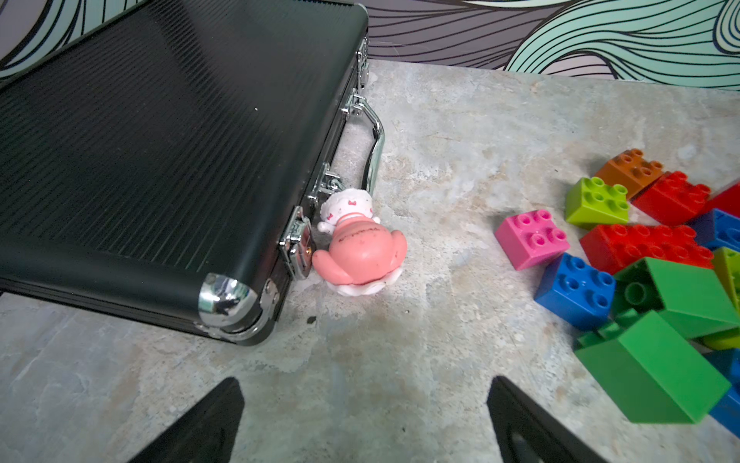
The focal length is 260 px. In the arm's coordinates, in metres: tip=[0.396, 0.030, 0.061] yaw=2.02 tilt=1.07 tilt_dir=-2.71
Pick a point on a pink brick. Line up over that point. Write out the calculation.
Pink brick: pixel (530, 238)
Where the gripper would land: (363, 396)
Offset right in the picture ~ 0.111 m
Offset up in the picture ~ 0.085 m
Picture right, in the arm's axes = (cos(yaw), sin(yaw)) = (cos(2.02), sin(2.02)) = (-0.434, 0.901)
Picture up, in the arm's axes = (-sin(yaw), cos(yaw)) = (-0.901, -0.434)
Move = offset right * picture right + offset up * picture up = 0.111 * (-0.434, 0.901) + 0.085 * (-0.901, -0.434) = (-0.125, 0.063) m
New position = tip + move = (0.396, 0.030) + (-0.125, 0.063) = (0.271, 0.093) m
Distance to move = sqrt((-0.125)**2 + 0.063**2) = 0.140 m
Lined up already (within 0.02 m)? 0.140 >= 0.02, so no
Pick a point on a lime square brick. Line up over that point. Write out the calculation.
Lime square brick: pixel (597, 205)
Where the gripper would land: (363, 396)
Offset right in the picture ~ 0.177 m
Offset up in the picture ~ 0.117 m
Picture right, in the arm's axes = (cos(yaw), sin(yaw)) = (cos(2.02), sin(2.02)) = (-0.434, 0.901)
Picture up, in the arm's axes = (-sin(yaw), cos(yaw)) = (-0.901, -0.434)
Move = offset right * picture right + offset up * picture up = 0.177 * (-0.434, 0.901) + 0.117 * (-0.901, -0.434) = (-0.182, 0.109) m
New position = tip + move = (0.396, 0.030) + (-0.182, 0.109) = (0.214, 0.139) m
Distance to move = sqrt((-0.182)**2 + 0.109**2) = 0.212 m
Lined up already (within 0.02 m)? 0.212 >= 0.02, so no
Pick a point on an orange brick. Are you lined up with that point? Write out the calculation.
Orange brick: pixel (628, 171)
Where the gripper would land: (363, 396)
Offset right in the picture ~ 0.221 m
Offset up in the picture ~ 0.153 m
Picture right, in the arm's axes = (cos(yaw), sin(yaw)) = (cos(2.02), sin(2.02)) = (-0.434, 0.901)
Picture up, in the arm's axes = (-sin(yaw), cos(yaw)) = (-0.901, -0.434)
Move = offset right * picture right + offset up * picture up = 0.221 * (-0.434, 0.901) + 0.153 * (-0.901, -0.434) = (-0.234, 0.133) m
New position = tip + move = (0.396, 0.030) + (-0.234, 0.133) = (0.162, 0.163) m
Distance to move = sqrt((-0.234)**2 + 0.133**2) = 0.269 m
Lined up (within 0.02 m)? 0.269 >= 0.02, so no
